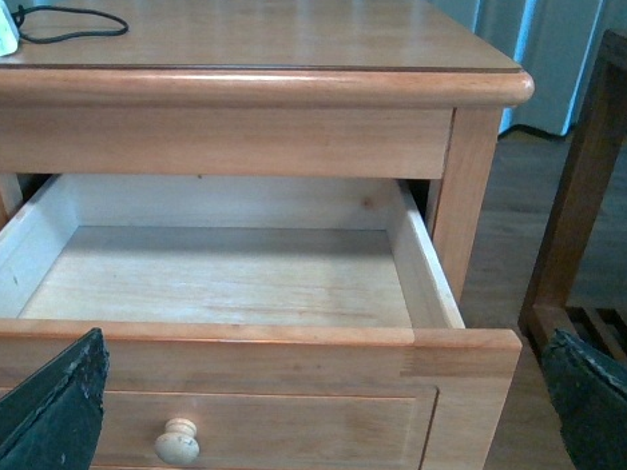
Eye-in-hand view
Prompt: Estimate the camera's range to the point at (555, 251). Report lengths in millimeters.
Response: Depth: 791 mm.

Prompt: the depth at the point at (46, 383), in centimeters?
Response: Around 8.1 cm.

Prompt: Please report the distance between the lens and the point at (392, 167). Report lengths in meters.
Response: Approximately 0.437 m.

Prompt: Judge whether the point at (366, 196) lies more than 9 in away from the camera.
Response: Yes

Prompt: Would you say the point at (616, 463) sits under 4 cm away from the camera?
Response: No

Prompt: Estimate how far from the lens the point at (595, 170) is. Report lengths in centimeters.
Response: I'd say 71.9 cm.

